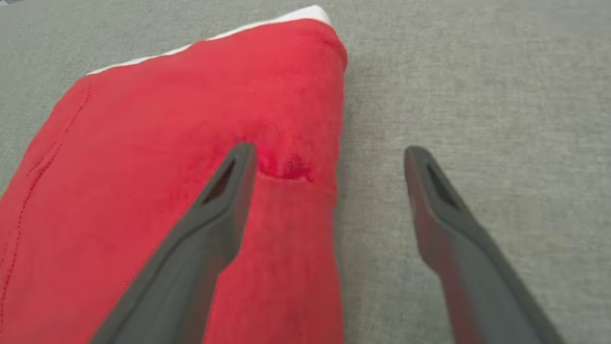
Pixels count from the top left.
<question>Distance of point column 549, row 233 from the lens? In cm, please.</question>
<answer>13.6 centimetres</answer>
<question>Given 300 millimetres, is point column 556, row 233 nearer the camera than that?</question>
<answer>yes</answer>
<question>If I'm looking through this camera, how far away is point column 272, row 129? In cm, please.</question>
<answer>13.6 centimetres</answer>
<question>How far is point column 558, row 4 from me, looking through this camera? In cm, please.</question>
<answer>17.2 centimetres</answer>
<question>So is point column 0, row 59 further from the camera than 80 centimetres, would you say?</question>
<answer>no</answer>
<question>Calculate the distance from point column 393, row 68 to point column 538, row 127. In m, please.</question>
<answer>0.074 metres</answer>
